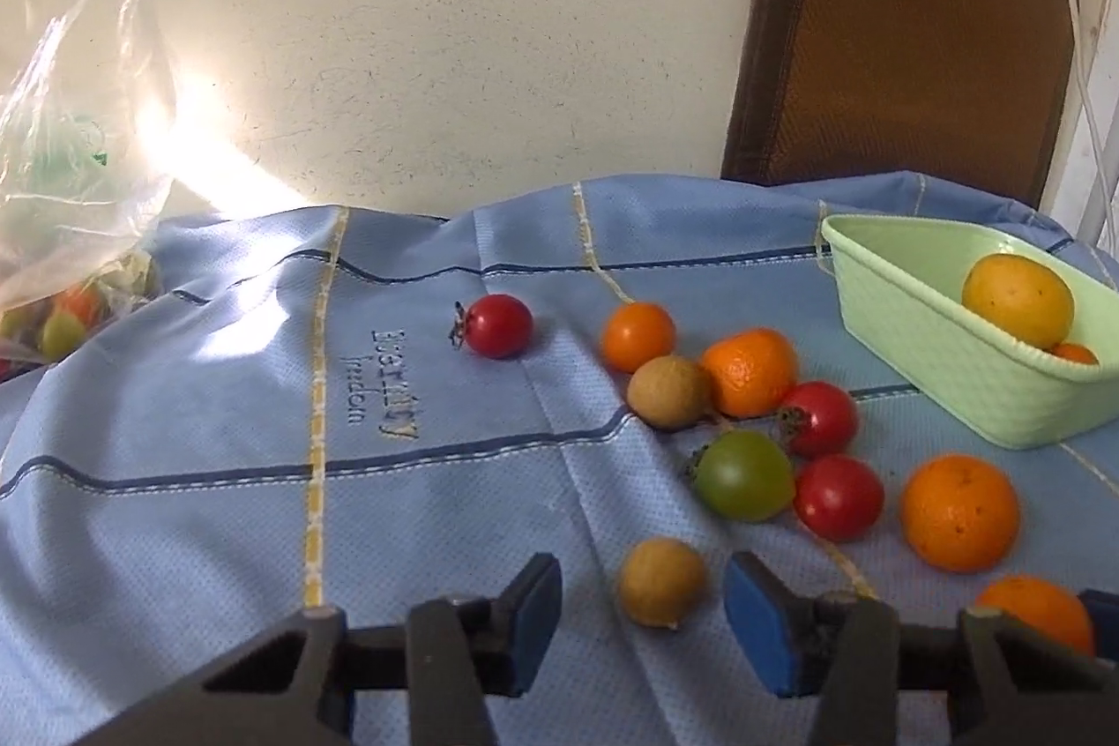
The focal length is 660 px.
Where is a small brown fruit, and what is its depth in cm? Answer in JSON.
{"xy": [661, 579], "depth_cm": 16.0}
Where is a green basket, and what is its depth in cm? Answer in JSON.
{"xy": [1008, 392], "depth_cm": 23.7}
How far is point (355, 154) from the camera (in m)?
0.369
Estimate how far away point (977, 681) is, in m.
0.072
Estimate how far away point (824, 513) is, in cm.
19.1
